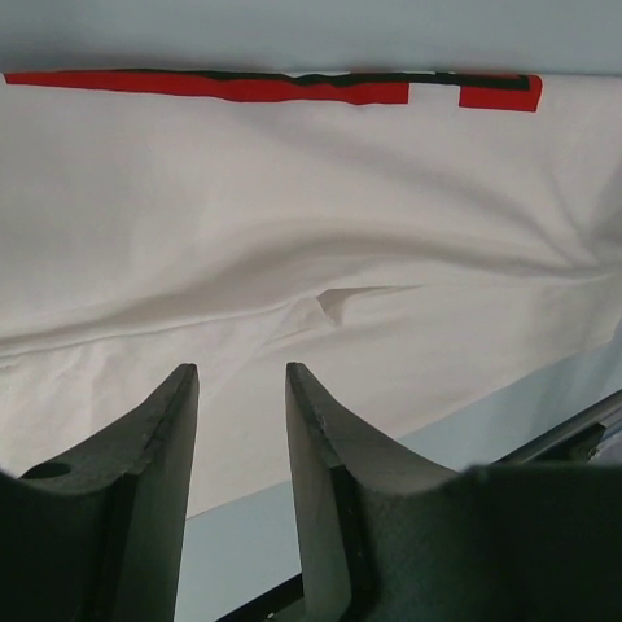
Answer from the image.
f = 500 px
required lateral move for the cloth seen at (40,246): left
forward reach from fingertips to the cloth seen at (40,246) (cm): 3.9
